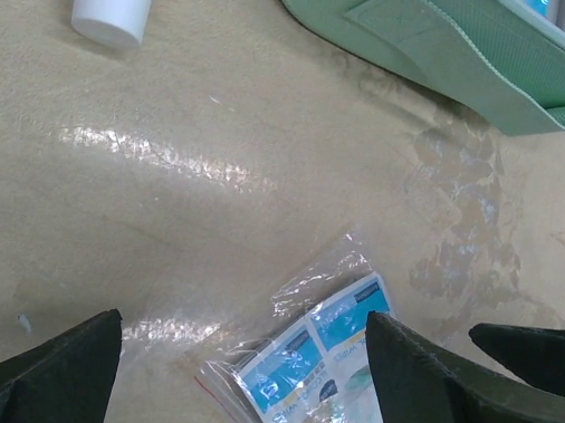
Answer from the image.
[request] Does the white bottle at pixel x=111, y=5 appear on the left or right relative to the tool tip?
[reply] left
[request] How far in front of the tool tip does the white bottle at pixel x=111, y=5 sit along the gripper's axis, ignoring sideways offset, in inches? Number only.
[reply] 3.2
